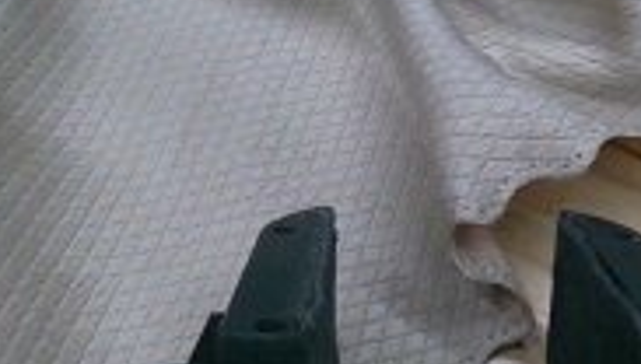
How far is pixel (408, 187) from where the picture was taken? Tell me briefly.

I'd say 0.112 m.

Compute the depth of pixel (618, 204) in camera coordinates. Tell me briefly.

0.110 m from the camera.

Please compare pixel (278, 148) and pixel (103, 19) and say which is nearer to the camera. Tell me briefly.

The closer one is pixel (278, 148).

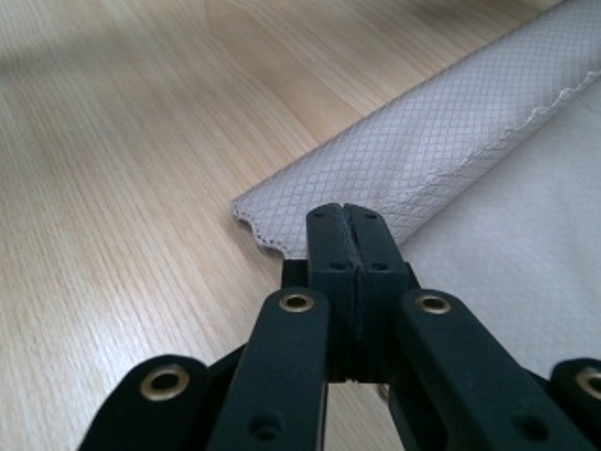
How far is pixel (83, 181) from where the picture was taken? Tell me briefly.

I'd say 0.149 m.

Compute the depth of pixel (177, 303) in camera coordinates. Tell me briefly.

0.123 m from the camera.

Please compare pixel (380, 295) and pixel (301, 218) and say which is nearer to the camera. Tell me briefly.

The closer one is pixel (380, 295).

